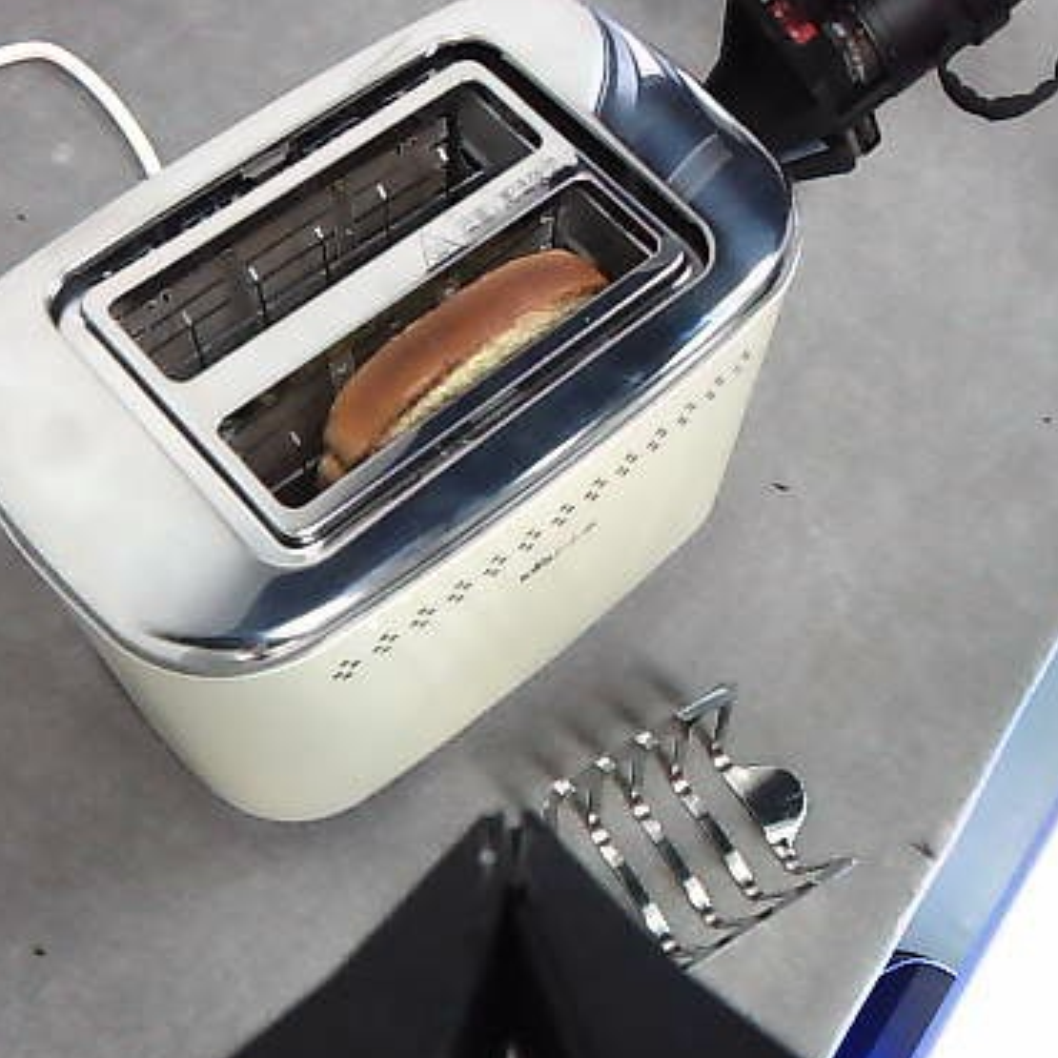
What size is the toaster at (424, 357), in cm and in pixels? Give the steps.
Real size ≈ 24.6 cm
Edge pixels: (79, 619), (733, 124)
Apparent size = √((733 - 79)² + (619 - 124)²) = 820 px
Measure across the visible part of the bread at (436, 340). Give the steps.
Real size ≈ 2.3 cm
Edge pixels: (420, 316), (467, 385)
Apparent size = √((467 - 420)² + (385 - 316)²) = 83 px
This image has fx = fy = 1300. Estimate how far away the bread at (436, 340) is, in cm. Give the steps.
Depth = focal length · real size / apparent size = 1300 · 2.3 / 83 = 36.0 cm
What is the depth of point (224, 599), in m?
0.332
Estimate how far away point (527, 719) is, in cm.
51.5
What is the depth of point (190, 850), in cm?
49.0
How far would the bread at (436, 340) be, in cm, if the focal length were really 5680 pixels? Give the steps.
Depth = focal length · real size / apparent size = 5680 · 2.3 / 83 = 157.4 cm
